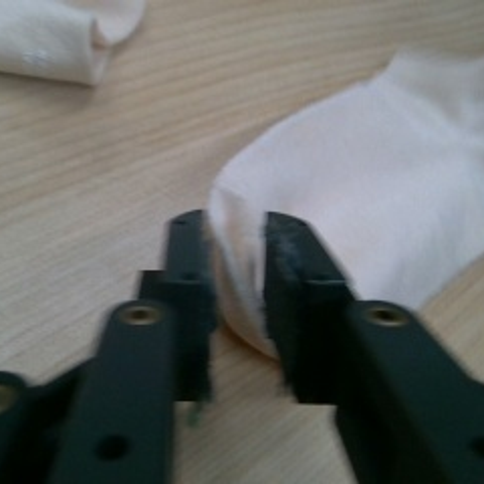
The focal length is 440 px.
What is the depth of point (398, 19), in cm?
23.3
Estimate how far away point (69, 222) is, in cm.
12.4
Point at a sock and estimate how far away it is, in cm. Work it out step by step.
Position in the image: (412, 166)
Edges: (342, 93), (450, 278)
Size in the image = sqrt((450 - 342)^2 + (278 - 93)^2) = 214 px
True size: about 8.0 cm
Distance = focal length * true size / size in the image = 440 * 8.0 / 214 = 16.4 cm
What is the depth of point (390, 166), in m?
0.16
